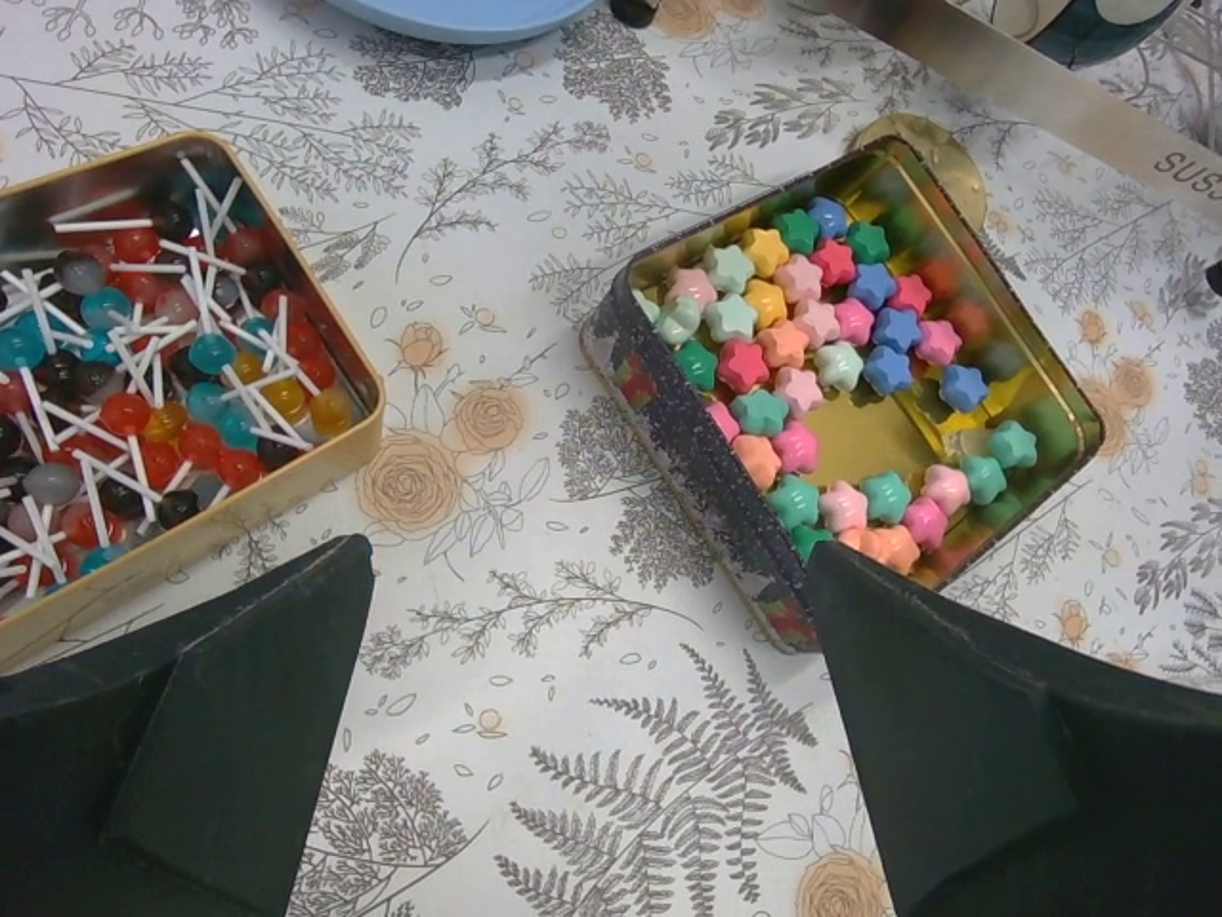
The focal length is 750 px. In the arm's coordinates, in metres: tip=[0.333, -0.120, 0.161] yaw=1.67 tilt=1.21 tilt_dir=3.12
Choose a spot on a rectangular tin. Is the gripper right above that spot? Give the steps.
Rectangular tin: at (871, 434)
Spot straight below the gripper: (472, 624)
Offset right in the picture ≈ 0.181 m
Offset up in the picture ≈ 0.095 m
Picture right, in the arm's axes = (cos(yaw), sin(yaw)) = (cos(1.67), sin(1.67)) = (-0.099, 0.995)
Picture up, in the arm's axes = (-sin(yaw), cos(yaw)) = (-0.995, -0.099)
Move = offset right × picture right + offset up × picture up = 0.181 × (-0.099, 0.995) + 0.095 × (-0.995, -0.099) = (-0.112, 0.171) m
New position = tip + move = (0.333, -0.120) + (-0.112, 0.171) = (0.221, 0.051) m
Distance to move = √((-0.112)² + 0.171²) = 0.204 m
Lined up (within 0.02 m)? 0.204 ≥ 0.02, so no
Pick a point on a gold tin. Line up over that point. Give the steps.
Gold tin: at (121, 176)
Spot straight below the gripper: (472, 624)
Offset right in the picture ≈ -0.131 m
Offset up in the picture ≈ 0.136 m
Picture right, in the arm's axes = (cos(yaw), sin(yaw)) = (cos(1.67), sin(1.67)) = (-0.099, 0.995)
Picture up, in the arm's axes = (-sin(yaw), cos(yaw)) = (-0.995, -0.099)
Move = offset right × picture right + offset up × picture up = -0.131 × (-0.099, 0.995) + 0.136 × (-0.995, -0.099) = (-0.122, -0.144) m
New position = tip + move = (0.333, -0.120) + (-0.122, -0.144) = (0.211, -0.264) m
Distance to move = √((-0.122)² + (-0.144)²) = 0.189 m
Lined up to begin with (within 0.02 m)? 0.189 ≥ 0.02, so no
